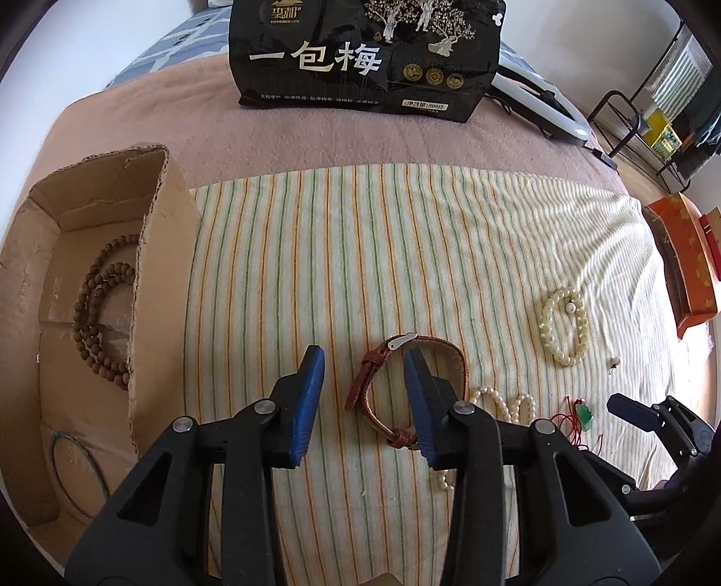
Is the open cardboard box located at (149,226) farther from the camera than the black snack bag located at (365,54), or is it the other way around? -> The black snack bag
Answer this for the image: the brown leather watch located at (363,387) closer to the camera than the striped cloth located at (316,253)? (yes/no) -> Yes
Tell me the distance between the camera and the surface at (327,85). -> 7.7 inches
